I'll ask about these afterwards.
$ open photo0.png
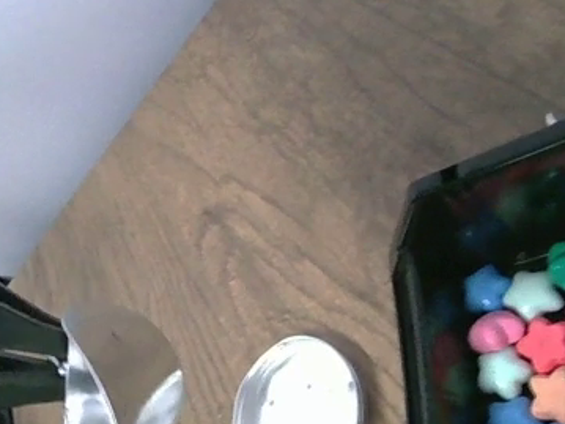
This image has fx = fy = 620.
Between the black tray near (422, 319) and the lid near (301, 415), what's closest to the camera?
black tray
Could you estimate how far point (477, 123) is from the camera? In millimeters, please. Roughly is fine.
347
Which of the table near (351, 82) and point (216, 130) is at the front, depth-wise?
table near (351, 82)
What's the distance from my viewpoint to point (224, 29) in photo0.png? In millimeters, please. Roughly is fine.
571
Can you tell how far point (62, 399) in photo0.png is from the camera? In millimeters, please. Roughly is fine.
215
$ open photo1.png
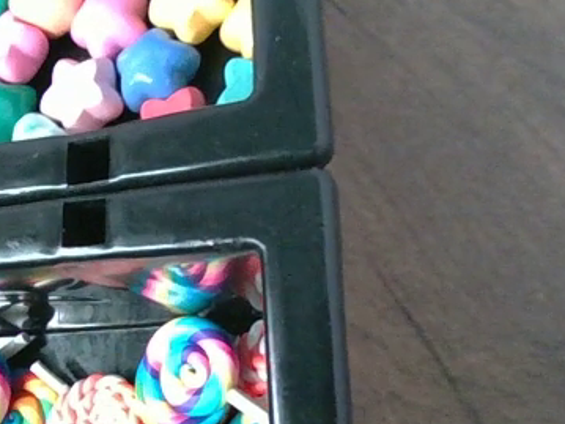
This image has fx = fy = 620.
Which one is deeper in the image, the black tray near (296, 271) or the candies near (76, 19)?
candies
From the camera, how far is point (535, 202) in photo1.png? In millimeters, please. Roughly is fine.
152
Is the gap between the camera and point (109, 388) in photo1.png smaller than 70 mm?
no
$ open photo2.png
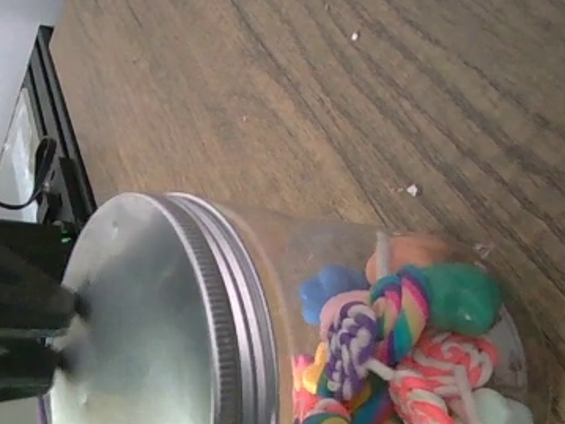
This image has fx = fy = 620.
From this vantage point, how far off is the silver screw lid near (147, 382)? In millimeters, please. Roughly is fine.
118
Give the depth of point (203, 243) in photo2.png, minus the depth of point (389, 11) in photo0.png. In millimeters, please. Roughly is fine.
-318
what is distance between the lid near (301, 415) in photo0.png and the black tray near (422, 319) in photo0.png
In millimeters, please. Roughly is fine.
109
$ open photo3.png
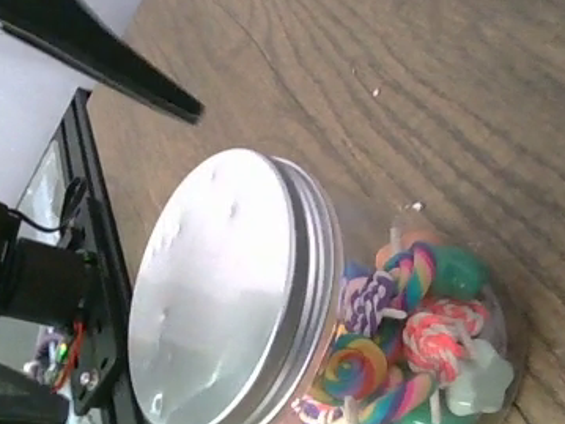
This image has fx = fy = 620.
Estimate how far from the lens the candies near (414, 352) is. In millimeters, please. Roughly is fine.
187
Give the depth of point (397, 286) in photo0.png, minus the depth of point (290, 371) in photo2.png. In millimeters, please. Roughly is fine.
184
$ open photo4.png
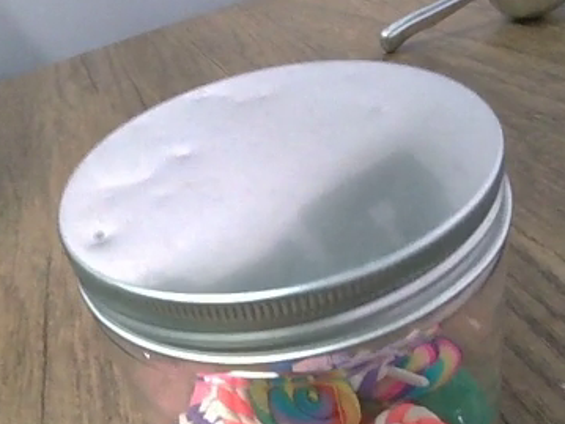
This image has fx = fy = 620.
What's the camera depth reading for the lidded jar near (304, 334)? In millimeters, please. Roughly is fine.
91
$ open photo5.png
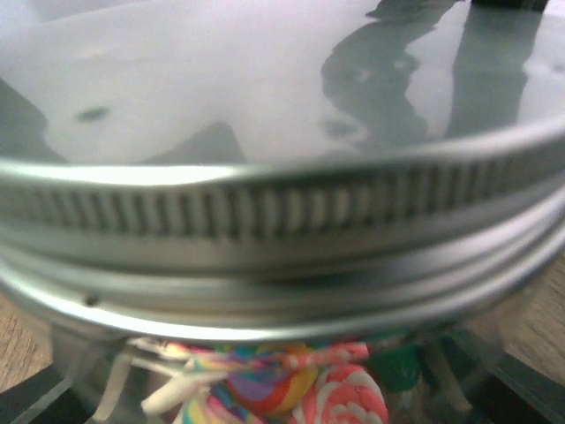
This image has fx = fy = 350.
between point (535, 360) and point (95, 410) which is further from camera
point (535, 360)
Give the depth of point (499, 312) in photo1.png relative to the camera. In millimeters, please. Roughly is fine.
146
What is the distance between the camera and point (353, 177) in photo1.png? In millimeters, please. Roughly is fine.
162
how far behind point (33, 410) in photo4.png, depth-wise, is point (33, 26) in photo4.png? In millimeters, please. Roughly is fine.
374
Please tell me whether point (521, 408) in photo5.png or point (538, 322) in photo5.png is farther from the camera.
point (538, 322) in photo5.png
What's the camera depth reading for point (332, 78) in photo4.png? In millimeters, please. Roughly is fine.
138
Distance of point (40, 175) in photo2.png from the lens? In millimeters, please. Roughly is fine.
518
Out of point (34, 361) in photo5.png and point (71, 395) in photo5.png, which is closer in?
point (71, 395) in photo5.png
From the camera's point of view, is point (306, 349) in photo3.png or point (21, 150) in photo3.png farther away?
point (21, 150) in photo3.png
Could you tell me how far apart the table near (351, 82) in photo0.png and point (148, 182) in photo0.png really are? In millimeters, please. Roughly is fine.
218
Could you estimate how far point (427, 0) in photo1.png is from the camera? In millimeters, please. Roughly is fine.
171
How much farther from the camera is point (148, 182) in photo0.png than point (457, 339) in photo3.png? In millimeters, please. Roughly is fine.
367
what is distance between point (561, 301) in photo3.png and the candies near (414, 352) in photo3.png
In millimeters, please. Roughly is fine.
51
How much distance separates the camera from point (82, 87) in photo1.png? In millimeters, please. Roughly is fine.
157
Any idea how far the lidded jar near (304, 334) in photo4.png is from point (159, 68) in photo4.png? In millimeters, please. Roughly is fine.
419
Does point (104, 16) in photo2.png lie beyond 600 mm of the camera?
no
